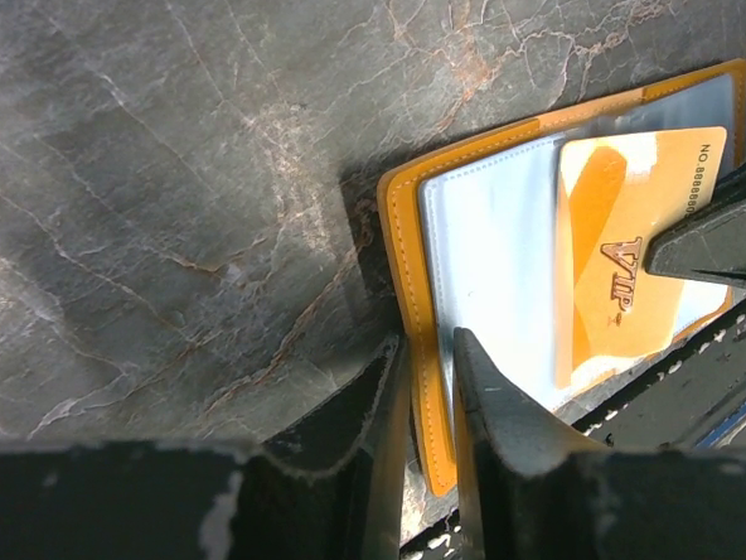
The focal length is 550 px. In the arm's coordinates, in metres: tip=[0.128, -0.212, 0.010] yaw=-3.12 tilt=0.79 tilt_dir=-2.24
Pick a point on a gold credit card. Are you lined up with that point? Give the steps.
Gold credit card: at (636, 180)
Where the gripper would land, going straight down: (428, 341)
Error right in the image ≈ 0.070 m
Error up in the image ≈ 0.040 m
Image right, in the arm's axes = (cos(yaw), sin(yaw)) = (cos(-3.12), sin(-3.12)) = (-1.000, -0.022)
Image up, in the arm's axes = (-sin(yaw), cos(yaw)) = (0.022, -1.000)
Move = error right · image right + error up · image up = 0.070 · (-1.000, -0.022) + 0.040 · (0.022, -1.000) = (-0.069, -0.042) m
Target = tip + move = (0.128, -0.212) + (-0.069, -0.042) = (0.059, -0.254) m
Distance to move = √((-0.069)² + (-0.042)²) = 0.081 m
Lined up (within 0.02 m)? 0.081 ≥ 0.02, so no
